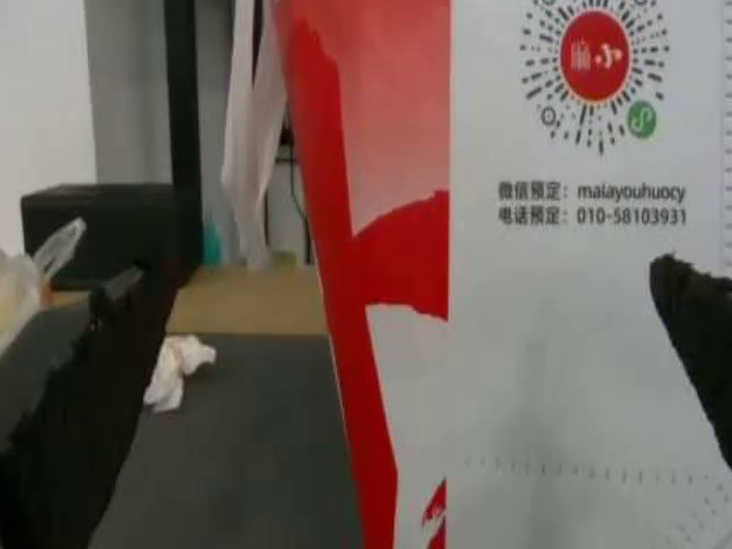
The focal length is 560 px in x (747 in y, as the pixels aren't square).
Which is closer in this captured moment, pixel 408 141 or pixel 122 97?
pixel 408 141

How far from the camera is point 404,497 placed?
0.204 meters

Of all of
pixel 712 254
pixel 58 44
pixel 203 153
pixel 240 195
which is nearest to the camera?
pixel 712 254

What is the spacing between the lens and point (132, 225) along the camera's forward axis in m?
0.706

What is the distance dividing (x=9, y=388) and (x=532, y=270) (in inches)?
5.87

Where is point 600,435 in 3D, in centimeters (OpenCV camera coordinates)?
(7.7, 4.0, 18.4)

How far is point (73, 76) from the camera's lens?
83.8 centimetres

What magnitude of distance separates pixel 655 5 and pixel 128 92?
0.934 meters

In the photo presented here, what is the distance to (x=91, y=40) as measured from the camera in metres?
0.848

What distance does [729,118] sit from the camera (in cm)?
17.4

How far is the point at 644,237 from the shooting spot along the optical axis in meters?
0.179

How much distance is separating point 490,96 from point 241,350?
0.423 metres

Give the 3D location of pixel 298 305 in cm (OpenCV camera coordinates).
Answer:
(-8.3, 2.8, 69.6)

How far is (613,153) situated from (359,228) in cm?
8.7

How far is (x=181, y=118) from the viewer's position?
0.957 meters

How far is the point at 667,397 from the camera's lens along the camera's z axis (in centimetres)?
18.1

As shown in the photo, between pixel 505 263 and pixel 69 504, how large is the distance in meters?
0.139

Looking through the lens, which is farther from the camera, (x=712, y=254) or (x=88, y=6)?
(x=88, y=6)

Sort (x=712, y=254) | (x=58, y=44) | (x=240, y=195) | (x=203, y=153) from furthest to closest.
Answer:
(x=203, y=153), (x=58, y=44), (x=240, y=195), (x=712, y=254)

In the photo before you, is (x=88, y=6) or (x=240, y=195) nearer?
(x=240, y=195)

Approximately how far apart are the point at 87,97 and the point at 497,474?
2.745 feet

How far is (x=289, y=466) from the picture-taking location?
1.291ft

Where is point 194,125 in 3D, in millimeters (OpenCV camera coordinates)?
(-292, -191, 958)
